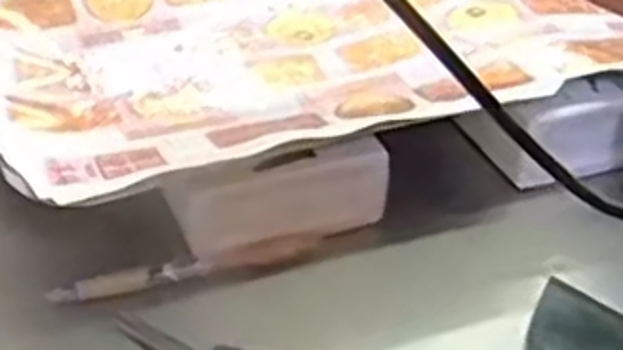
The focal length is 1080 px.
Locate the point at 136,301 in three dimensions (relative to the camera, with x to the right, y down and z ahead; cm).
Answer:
(-8.7, 6.3, 53.0)

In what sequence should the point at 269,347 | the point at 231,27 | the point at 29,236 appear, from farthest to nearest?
the point at 231,27 → the point at 29,236 → the point at 269,347

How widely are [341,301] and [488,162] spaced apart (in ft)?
0.491

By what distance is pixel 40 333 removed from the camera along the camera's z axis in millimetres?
503

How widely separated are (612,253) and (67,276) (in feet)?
0.921

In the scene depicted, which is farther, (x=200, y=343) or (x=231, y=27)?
(x=231, y=27)

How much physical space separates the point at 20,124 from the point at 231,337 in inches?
6.03

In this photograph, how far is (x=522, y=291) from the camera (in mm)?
556

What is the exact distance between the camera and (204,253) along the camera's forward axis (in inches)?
21.53

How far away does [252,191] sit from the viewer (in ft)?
1.793

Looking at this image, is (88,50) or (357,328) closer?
(357,328)

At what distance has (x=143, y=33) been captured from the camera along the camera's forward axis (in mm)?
634

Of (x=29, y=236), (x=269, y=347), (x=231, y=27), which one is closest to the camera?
(x=269, y=347)

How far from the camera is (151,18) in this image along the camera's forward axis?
2.113ft

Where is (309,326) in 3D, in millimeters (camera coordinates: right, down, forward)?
(-1, 72, 519)

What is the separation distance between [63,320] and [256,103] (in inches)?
6.22

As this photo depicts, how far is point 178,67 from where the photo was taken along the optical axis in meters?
0.613

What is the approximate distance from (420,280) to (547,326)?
0.225 ft

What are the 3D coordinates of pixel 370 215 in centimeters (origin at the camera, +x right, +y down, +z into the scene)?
(3.1, 2.2, 57.6)

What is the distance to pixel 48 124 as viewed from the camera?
55.0 cm

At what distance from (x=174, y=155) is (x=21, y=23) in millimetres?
148

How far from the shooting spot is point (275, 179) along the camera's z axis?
0.551m
